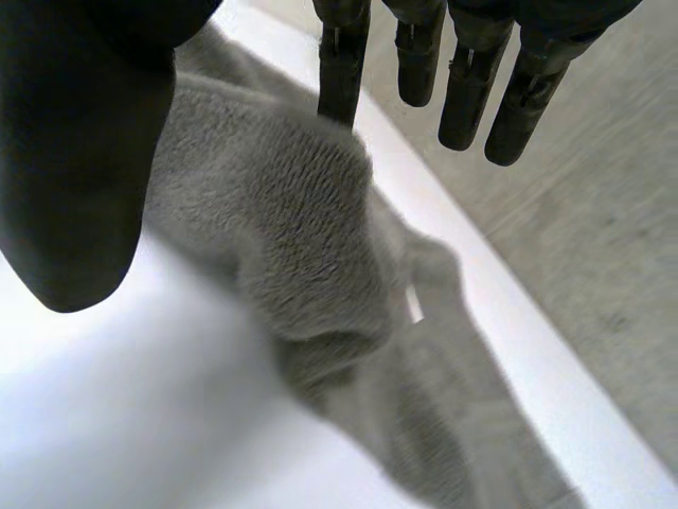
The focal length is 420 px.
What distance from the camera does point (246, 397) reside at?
10.83 inches

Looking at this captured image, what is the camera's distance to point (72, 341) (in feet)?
0.801

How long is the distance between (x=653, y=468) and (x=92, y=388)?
2.049ft

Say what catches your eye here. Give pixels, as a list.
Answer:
- towel (277, 234)

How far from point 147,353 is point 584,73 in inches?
25.65

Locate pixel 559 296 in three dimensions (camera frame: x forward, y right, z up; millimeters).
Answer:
(609, 330, -67)

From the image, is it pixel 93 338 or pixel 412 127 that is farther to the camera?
pixel 412 127

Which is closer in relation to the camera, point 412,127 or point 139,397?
point 139,397

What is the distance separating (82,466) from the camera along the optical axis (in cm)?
21.2

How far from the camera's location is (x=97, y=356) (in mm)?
246

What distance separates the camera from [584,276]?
587 millimetres

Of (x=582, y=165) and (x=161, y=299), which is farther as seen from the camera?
(x=582, y=165)

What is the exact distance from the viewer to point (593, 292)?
0.580 meters

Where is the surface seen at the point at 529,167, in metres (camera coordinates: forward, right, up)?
(0.636, 0.297, 0.128)

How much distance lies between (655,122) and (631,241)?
15.4 cm

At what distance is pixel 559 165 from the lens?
1.990 feet

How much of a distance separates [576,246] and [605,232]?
4.0 centimetres

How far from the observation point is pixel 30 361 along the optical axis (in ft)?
0.752
